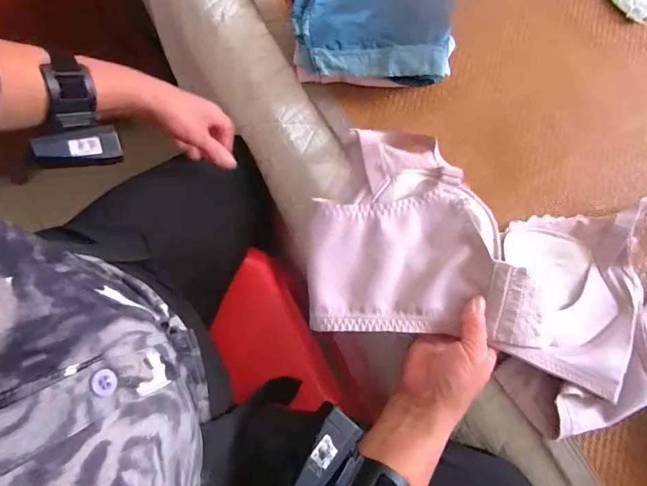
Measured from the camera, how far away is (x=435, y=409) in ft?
1.035

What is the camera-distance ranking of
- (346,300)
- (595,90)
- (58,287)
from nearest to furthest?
(58,287)
(346,300)
(595,90)

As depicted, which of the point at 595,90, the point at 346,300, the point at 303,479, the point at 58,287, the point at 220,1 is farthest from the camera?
the point at 220,1

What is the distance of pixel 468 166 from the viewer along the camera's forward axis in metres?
0.446

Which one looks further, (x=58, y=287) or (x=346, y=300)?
(x=346, y=300)

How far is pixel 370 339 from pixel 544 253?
11.35 inches

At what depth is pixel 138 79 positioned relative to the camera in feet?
1.288

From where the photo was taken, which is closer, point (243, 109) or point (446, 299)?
point (446, 299)

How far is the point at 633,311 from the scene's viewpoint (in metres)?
0.373

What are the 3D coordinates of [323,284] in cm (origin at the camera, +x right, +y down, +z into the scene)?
(0.1, 3.6, 35.1)

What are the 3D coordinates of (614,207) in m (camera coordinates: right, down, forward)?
(0.311, -0.037, 0.421)

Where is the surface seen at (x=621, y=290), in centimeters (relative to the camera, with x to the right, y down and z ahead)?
(28.9, 4.6, 38.2)

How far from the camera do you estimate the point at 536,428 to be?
0.368 m

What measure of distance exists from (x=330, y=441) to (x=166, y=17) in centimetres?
68.7

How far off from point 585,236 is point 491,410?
0.657 feet

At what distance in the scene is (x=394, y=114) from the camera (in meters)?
0.476

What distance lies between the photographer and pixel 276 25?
0.517 metres

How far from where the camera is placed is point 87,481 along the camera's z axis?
15.3 centimetres

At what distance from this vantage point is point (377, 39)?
1.501 ft

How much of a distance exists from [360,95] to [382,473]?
0.398 metres

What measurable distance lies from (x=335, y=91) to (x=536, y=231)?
11.04 inches

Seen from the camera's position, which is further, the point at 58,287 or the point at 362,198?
the point at 362,198

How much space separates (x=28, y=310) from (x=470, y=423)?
0.394m
